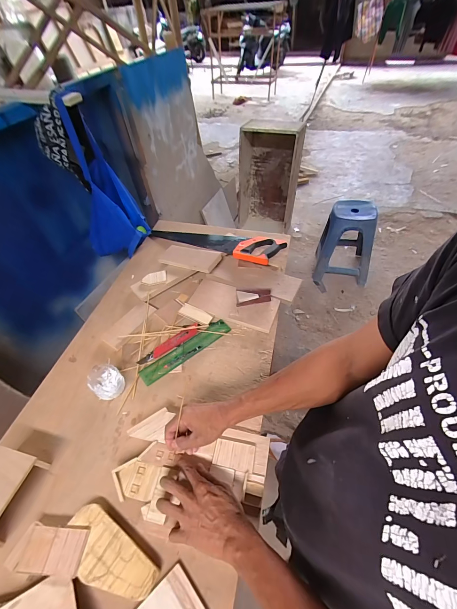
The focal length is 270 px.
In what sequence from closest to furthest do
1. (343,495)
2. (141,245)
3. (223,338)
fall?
(343,495)
(223,338)
(141,245)

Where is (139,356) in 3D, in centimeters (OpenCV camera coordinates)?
(-22.4, 13.3, 68.2)

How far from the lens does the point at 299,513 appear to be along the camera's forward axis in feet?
1.091

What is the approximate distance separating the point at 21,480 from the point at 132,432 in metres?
0.188

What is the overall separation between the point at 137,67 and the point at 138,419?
124.7 centimetres

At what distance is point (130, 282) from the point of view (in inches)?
33.82

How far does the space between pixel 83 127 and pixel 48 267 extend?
1.510ft

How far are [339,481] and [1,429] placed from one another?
895 millimetres

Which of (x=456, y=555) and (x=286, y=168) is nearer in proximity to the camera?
(x=456, y=555)

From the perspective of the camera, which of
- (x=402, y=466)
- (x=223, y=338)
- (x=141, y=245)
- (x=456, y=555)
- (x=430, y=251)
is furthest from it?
(x=430, y=251)

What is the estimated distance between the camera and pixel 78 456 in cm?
54.2

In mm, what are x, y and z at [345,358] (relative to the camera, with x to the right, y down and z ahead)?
(165, 77, 388)

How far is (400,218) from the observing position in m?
2.335

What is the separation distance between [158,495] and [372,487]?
0.371 metres

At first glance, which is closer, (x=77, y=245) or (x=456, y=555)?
(x=456, y=555)

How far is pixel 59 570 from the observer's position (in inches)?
16.28

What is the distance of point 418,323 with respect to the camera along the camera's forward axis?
25.0 centimetres

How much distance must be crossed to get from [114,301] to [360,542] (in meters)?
0.767

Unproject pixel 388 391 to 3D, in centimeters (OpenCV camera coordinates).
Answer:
(14.6, 8.0, 25.0)

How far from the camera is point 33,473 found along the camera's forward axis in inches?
20.24

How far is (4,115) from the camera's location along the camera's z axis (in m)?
0.695

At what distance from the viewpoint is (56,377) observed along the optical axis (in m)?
0.653

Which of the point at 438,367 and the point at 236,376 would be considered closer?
the point at 438,367
